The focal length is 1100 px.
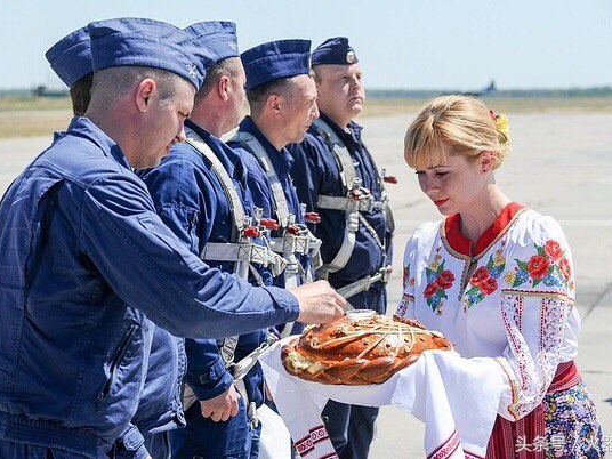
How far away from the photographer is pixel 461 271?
3795 millimetres

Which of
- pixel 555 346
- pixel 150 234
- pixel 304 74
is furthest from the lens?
pixel 304 74

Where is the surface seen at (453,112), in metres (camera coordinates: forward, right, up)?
(3.71, 0.50, 0.39)

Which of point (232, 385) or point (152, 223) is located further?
point (232, 385)

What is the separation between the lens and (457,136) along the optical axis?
3672 mm

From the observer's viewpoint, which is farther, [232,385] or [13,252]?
[232,385]

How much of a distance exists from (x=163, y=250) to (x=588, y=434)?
1.73 metres

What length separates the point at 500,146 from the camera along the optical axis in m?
3.78

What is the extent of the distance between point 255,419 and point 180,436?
302mm

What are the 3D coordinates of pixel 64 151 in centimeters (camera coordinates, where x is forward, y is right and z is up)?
(277, -61, 20)

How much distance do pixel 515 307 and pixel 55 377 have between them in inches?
60.7

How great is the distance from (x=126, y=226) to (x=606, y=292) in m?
9.46

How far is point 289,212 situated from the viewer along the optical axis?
15.9ft

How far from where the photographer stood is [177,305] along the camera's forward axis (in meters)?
2.72

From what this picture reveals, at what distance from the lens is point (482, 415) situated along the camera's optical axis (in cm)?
334

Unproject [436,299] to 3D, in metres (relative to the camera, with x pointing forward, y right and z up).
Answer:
(3.83, 0.45, -0.24)

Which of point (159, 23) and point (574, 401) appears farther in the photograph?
point (574, 401)

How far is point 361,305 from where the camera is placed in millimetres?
6087

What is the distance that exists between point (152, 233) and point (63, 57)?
1166mm

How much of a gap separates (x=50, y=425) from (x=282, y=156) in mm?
2537

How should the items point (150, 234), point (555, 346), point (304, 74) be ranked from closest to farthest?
1. point (150, 234)
2. point (555, 346)
3. point (304, 74)

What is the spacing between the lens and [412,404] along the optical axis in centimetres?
322

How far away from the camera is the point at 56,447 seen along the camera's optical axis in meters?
2.76
